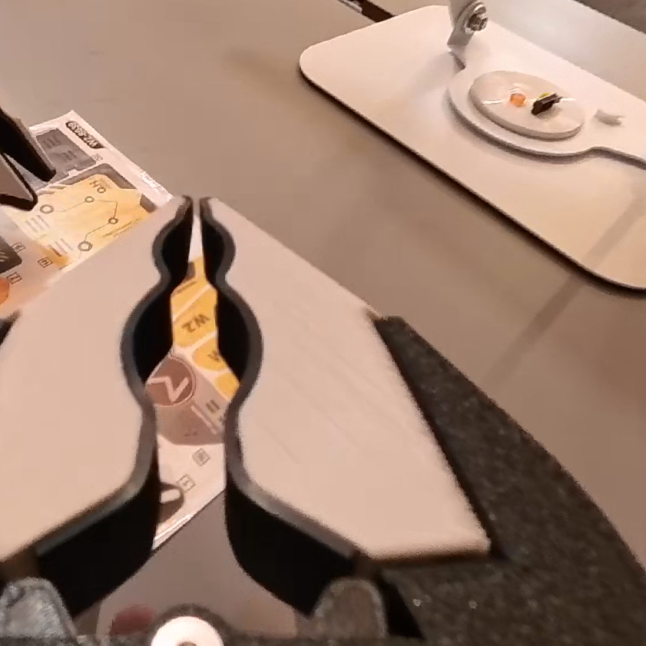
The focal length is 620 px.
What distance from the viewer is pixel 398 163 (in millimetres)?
323

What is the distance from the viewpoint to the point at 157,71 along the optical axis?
0.33 metres

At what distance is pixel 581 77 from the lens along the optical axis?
0.41 metres

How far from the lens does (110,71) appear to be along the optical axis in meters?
0.32

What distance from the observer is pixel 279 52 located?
1.196 ft

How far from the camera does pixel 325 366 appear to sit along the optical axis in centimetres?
9.0

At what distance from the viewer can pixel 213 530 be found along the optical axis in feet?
0.62
